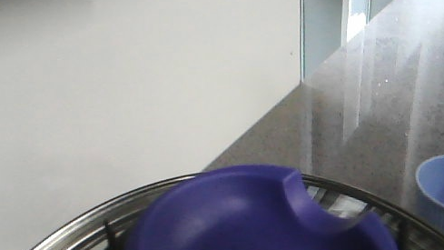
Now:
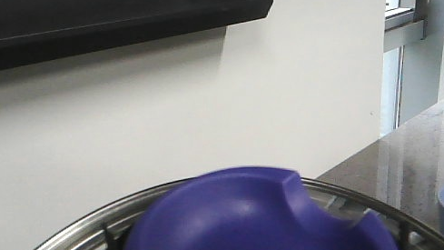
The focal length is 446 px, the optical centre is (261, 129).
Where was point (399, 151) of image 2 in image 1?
[324, 95]
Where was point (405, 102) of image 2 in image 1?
[308, 39]
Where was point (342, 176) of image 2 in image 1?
[267, 131]
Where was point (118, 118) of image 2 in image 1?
out of view
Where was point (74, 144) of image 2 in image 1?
out of view
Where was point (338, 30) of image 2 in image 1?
out of view
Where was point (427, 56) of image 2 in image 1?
out of view
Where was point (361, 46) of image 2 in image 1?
out of view
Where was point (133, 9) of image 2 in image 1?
out of view
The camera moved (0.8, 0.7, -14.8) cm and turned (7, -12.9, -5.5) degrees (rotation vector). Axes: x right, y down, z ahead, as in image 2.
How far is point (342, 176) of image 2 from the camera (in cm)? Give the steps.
In image 1: (267, 131)
Lens distortion: small
With the camera's turn undone = (267, 131) rotated by (-7, 12.9, 5.5) degrees = (367, 192)
Disparity in x = 367 - 342 = 25 px
Pixels from centre = 367 - 261 = 106 px
Depth = (focal length × move right - pixels from centre × move ahead) / disparity = (446 × 0.8 - 106 × (-14.8)) / 25 = (356.8 - (-1568.8)) / 25 = 1925.6 / 25 = 77.0 cm
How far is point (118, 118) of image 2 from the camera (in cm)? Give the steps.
In image 1: out of view, so can't triangulate
Depth ≈ 47.2 cm
